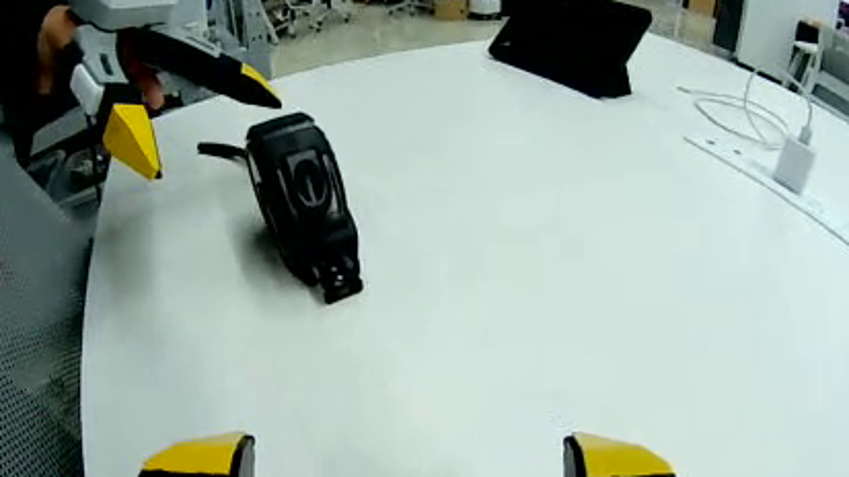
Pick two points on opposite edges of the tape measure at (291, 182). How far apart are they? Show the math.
Physical size: about 10.4 cm
Endpoints: (251, 129), (360, 273)
Size in pixels = sqrt((360 - 251)^2 + (273 - 129)^2) = 181 px
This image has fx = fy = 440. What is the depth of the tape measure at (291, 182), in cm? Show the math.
Depth = focal length * physical size / size in pixels = 440 * 10.4 / 181 = 25.3 cm
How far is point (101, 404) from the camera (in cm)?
18.7
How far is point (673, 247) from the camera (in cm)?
26.1
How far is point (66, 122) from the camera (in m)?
0.83
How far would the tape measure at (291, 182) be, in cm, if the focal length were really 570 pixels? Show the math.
Depth = focal length * physical size / size in pixels = 570 * 10.4 / 181 = 32.8 cm
